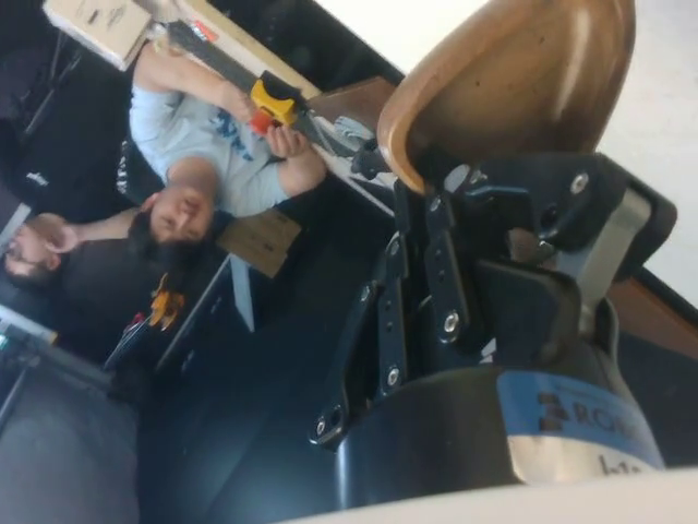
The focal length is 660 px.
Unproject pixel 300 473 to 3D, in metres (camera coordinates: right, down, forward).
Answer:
(-0.168, 0.658, 2.199)

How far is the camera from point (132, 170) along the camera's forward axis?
6.003 feet

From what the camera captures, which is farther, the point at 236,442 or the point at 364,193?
the point at 236,442

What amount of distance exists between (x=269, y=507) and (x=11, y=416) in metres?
1.524

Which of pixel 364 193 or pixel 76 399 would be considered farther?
pixel 76 399

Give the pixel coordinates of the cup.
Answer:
(513, 78)

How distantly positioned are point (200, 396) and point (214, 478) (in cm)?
68.8

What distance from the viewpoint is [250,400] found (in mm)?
2788

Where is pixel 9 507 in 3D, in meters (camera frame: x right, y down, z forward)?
(-1.253, 0.854, 2.447)

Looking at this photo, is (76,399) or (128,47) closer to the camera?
(128,47)

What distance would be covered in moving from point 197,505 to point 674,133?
249.2 centimetres

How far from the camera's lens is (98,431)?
11.059ft

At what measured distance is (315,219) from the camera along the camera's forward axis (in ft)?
10.149

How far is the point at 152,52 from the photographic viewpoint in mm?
1394

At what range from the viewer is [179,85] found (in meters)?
1.444

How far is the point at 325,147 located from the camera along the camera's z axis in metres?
1.322

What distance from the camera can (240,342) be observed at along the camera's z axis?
3.196 meters

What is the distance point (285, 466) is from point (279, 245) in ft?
3.335
